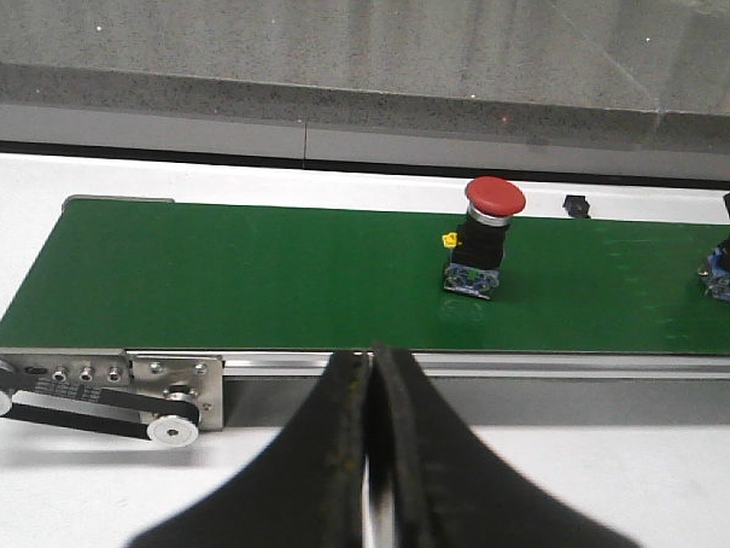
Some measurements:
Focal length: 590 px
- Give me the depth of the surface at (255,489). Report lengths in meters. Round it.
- 0.07 meters.
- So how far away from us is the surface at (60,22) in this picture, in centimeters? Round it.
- 65 centimeters.
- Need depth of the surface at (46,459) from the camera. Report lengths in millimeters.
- 359 millimeters.
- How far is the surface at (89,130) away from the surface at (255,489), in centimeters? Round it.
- 63 centimeters.
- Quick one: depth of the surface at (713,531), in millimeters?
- 362 millimeters.
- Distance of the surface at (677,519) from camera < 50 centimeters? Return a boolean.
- True
